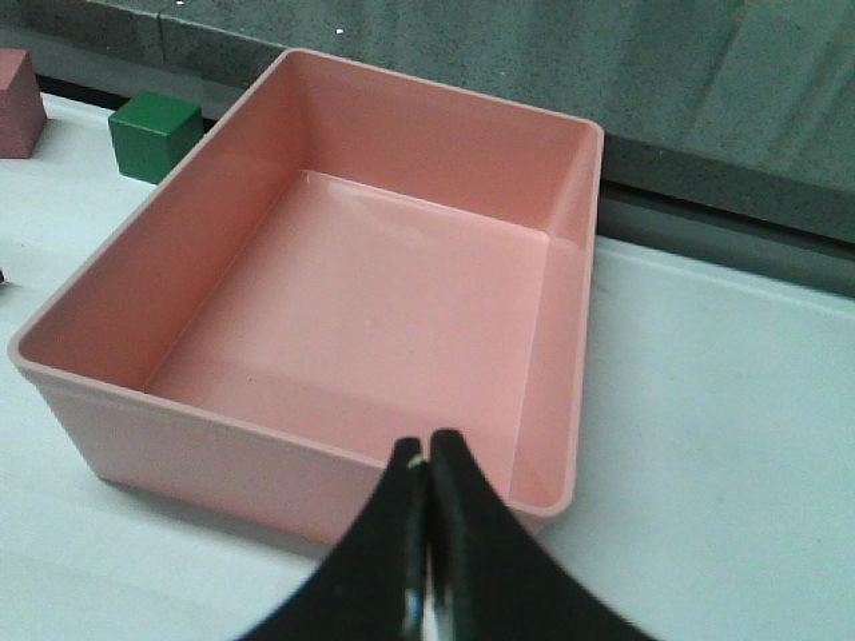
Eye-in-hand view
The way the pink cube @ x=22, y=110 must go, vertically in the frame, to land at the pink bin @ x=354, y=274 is down.
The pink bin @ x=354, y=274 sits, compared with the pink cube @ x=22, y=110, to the right in the photo.
